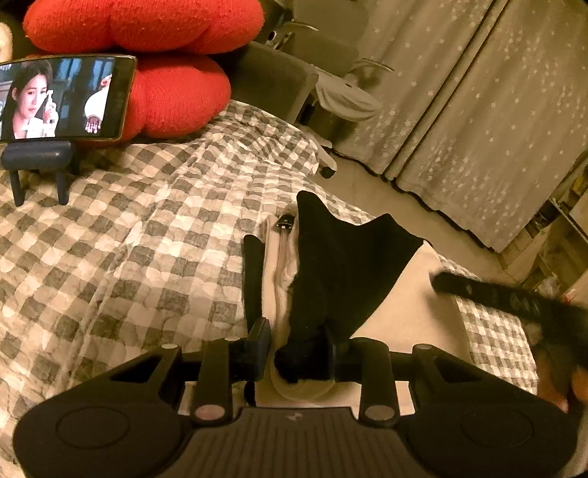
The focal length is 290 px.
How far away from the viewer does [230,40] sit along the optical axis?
32.2 cm

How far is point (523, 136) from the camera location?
143.0 centimetres

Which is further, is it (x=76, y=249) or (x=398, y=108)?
(x=398, y=108)

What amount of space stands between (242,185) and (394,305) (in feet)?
0.71

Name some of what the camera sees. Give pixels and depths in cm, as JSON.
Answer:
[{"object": "checked blanket", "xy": [136, 262], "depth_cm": 18.7}, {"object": "garment", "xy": [403, 301], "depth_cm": 19.8}]

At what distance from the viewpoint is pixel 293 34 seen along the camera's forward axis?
1.15 metres

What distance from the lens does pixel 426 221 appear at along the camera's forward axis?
174.2cm

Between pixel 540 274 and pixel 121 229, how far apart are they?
100.21 inches

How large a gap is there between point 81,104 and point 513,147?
7.258ft

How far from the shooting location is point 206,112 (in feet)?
1.15

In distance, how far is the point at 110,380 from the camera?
6.4 cm

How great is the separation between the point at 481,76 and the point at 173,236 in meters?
1.96

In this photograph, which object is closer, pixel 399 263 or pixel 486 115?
pixel 399 263

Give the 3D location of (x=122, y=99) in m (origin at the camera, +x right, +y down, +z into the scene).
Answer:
(-0.145, -0.121, 0.194)

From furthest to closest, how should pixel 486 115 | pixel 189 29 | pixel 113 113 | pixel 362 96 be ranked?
pixel 486 115 → pixel 362 96 → pixel 189 29 → pixel 113 113

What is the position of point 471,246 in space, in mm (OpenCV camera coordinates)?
(1321, 33, 1863)

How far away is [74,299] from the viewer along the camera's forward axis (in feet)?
0.50

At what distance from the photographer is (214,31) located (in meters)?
0.28
